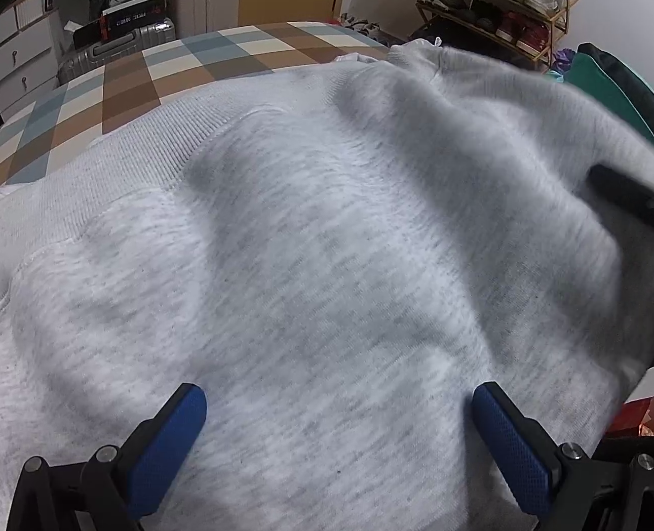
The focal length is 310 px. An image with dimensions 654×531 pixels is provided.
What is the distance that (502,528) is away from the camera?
0.07 m

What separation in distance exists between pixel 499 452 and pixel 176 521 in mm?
114

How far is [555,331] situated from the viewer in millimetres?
105

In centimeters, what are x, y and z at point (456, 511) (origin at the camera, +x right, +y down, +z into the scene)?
(4.6, 8.7, 7.8)

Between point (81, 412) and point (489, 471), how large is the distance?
0.533 feet

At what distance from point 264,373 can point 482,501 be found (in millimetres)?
96

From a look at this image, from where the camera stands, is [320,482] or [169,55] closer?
[320,482]

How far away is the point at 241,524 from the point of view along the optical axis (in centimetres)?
7.4

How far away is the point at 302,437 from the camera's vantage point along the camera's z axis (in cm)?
9.3

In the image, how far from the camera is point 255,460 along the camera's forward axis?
0.09 m

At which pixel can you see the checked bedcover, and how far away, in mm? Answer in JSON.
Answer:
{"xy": [136, 78], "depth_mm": 276}

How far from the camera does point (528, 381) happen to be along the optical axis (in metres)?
0.10

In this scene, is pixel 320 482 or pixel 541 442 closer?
pixel 541 442

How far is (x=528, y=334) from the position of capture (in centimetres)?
10.9

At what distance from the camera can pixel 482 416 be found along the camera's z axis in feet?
0.29

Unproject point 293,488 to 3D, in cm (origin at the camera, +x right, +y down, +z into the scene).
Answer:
(-1.2, 7.3, 8.4)

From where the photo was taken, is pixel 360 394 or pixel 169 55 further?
pixel 169 55

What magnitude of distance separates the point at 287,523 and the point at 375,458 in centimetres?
3.8
